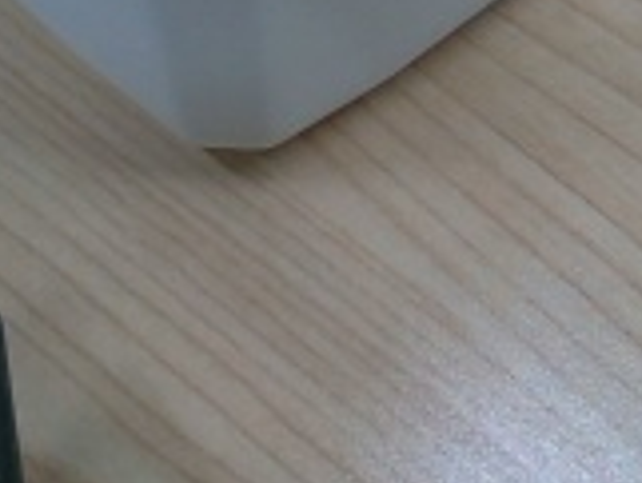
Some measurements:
Could you work out the distance between the pale wooden tabletop at pixel (x=460, y=421) and pixel (x=456, y=157), in m? Just the number. -> 0.038
camera distance: the pale wooden tabletop at pixel (x=460, y=421) less than pixel (x=169, y=149)? (Y/N) -> Y
Depth reading at pixel (x=97, y=349), in m? Just the number. -> 0.107
